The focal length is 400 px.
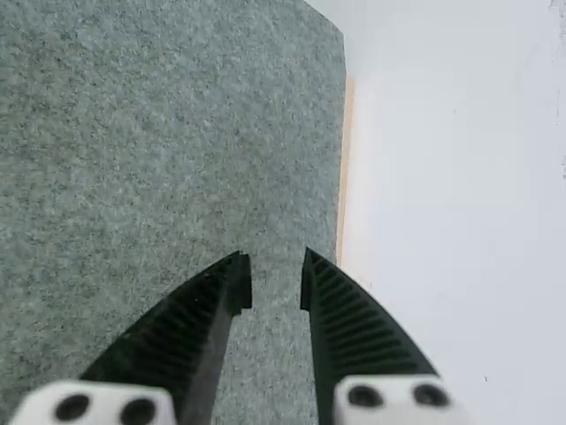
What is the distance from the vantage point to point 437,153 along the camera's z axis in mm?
446

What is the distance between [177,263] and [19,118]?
145 mm

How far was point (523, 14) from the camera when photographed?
409mm

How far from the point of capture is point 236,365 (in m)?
0.340

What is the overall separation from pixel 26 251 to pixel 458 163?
39.8 cm

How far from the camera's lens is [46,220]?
0.263 metres

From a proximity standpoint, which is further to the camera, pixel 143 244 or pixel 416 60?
pixel 416 60

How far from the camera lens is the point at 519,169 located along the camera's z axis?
386 mm

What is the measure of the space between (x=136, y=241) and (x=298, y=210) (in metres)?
0.167

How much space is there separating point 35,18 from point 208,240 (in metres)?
0.199

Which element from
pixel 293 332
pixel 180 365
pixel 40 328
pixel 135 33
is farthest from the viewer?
pixel 293 332

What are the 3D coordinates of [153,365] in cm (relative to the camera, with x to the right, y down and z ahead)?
(-2.6, 3.3, 8.5)

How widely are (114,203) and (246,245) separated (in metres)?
0.120

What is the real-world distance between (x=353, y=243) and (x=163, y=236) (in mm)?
231

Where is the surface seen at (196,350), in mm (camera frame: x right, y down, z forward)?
(-18, 32, 90)

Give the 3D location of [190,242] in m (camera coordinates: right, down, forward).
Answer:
(-0.071, 0.029, 0.325)

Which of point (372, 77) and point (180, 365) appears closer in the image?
point (180, 365)

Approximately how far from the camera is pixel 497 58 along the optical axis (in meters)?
0.418

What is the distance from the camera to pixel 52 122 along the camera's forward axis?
27.1cm

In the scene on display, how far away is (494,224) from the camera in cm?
39.5

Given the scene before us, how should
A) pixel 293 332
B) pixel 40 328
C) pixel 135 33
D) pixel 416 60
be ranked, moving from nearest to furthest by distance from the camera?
pixel 40 328 < pixel 135 33 < pixel 293 332 < pixel 416 60

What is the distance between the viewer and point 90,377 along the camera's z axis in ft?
0.262
